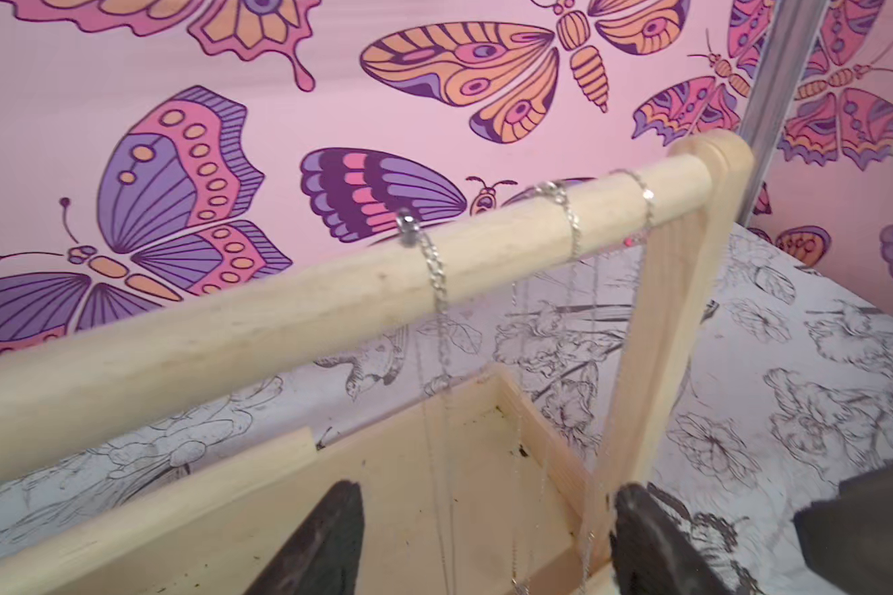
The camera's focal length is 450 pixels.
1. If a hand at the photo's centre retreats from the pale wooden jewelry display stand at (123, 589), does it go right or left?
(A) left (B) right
B
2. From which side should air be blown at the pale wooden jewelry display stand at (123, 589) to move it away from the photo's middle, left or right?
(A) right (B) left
A
